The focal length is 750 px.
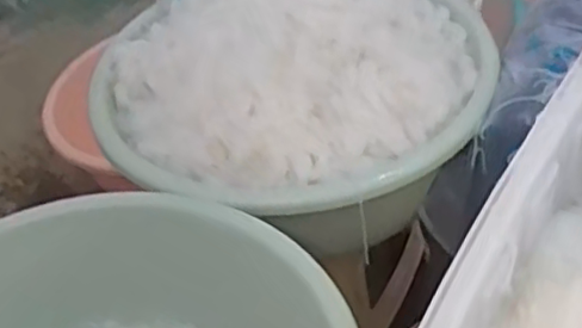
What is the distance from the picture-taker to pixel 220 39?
0.81 metres

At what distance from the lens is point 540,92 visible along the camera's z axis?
2.418ft

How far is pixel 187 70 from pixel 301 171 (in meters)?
0.17

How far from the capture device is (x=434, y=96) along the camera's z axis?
79.6cm

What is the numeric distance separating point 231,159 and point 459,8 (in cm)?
36.6

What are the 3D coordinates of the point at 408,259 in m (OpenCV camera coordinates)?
(0.171, 0.138, 1.069)

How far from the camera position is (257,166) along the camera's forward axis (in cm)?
75.1

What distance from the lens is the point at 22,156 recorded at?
58.69 inches

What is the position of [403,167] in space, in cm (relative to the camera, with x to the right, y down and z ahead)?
(11.3, 0.3, 73.6)

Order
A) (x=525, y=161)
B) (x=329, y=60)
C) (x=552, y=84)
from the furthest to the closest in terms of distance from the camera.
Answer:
(x=329, y=60) > (x=552, y=84) > (x=525, y=161)

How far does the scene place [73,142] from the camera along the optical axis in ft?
4.36

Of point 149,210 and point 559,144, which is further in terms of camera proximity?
point 149,210

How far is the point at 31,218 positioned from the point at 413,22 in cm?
49.5

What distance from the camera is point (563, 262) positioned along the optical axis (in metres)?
0.70

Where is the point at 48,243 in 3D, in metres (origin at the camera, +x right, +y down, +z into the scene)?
(-0.233, 0.077, 0.743)

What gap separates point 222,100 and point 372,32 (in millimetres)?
229

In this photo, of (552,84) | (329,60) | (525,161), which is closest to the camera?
(525,161)

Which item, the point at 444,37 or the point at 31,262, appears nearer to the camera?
the point at 31,262

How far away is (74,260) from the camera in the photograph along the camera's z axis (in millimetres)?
759

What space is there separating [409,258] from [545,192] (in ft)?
1.33

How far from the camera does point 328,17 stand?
0.91 meters

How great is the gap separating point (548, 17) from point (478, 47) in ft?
0.35
